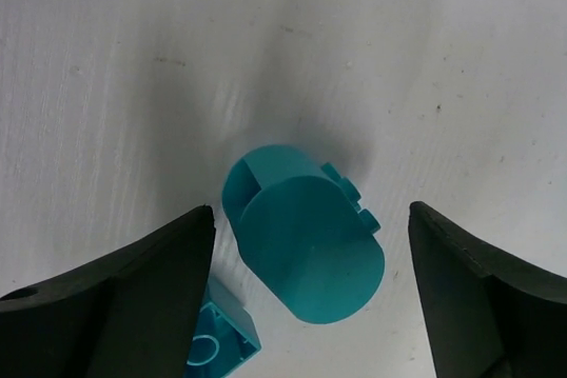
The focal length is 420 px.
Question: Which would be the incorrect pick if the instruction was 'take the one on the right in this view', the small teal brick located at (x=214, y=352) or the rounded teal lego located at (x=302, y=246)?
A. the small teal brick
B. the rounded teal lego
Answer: A

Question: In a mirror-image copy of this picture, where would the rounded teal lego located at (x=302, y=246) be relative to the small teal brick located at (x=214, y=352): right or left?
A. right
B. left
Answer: B

